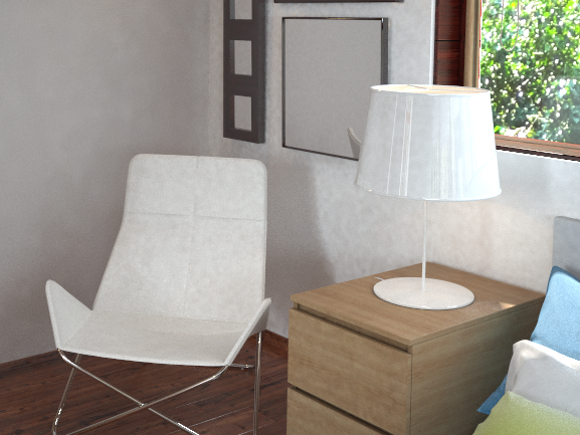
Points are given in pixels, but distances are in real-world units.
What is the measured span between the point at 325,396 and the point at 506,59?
119 centimetres

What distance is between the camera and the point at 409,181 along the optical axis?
2.36m

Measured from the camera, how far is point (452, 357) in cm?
239

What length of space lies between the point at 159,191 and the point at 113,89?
546mm

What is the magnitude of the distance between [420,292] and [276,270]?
1.07 meters

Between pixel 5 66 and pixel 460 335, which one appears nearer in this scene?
pixel 460 335

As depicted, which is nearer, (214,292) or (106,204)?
(214,292)

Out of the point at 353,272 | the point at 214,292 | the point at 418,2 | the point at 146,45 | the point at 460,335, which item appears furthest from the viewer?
the point at 146,45

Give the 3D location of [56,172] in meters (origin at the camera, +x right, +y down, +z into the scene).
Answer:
(-0.89, -0.17, 3.31)

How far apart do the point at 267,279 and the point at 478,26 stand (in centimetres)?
134

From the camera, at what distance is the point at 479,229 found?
282 centimetres

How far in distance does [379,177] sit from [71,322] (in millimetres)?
1056

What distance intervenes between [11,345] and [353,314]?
1.53m

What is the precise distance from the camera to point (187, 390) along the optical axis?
2562mm

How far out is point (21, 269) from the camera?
3291 millimetres

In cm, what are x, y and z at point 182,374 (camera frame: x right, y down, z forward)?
(-39, 56, 330)

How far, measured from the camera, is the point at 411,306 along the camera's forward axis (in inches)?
98.1

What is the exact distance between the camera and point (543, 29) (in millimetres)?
2704

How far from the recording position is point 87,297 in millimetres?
3517

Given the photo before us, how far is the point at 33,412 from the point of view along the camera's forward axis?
2943mm

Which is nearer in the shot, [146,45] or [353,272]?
[353,272]

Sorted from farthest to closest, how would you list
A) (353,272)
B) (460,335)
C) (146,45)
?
(146,45), (353,272), (460,335)

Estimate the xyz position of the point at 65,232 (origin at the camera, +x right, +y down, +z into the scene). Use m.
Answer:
(-0.87, 0.06, 3.39)
